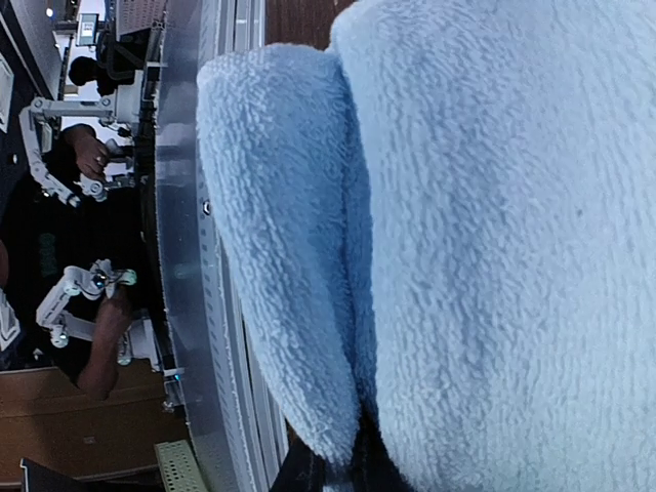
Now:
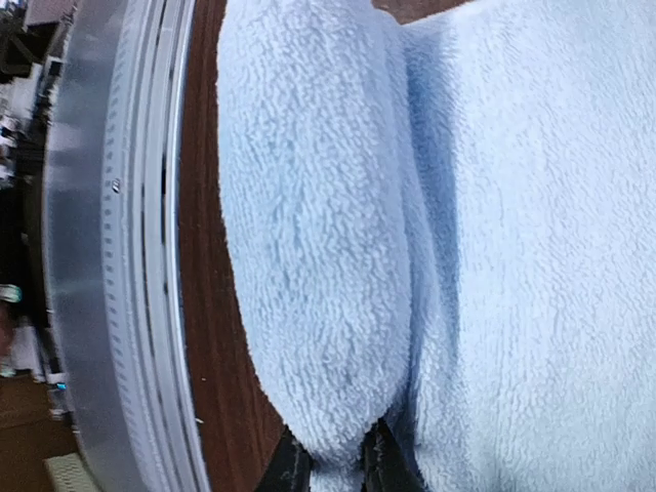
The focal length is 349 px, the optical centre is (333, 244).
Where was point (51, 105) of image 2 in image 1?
[155, 108]
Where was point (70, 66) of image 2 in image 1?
[166, 68]
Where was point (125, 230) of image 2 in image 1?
[220, 253]
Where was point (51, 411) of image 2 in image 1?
[165, 403]
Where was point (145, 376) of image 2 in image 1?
[245, 408]
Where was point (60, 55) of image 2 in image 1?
[158, 60]
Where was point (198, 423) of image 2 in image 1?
hidden
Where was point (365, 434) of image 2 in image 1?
on the gripper
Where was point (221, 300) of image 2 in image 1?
hidden
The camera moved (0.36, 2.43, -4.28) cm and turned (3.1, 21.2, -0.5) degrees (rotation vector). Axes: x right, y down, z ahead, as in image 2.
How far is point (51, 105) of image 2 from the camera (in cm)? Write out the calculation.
Same point in image 1: (155, 108)
Lens distortion: too large to triangulate
Estimated depth ≈ 48.0 cm
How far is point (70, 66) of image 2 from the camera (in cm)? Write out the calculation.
Same point in image 1: (166, 68)
Lens distortion: too large to triangulate
Estimated depth ≈ 38.8 cm
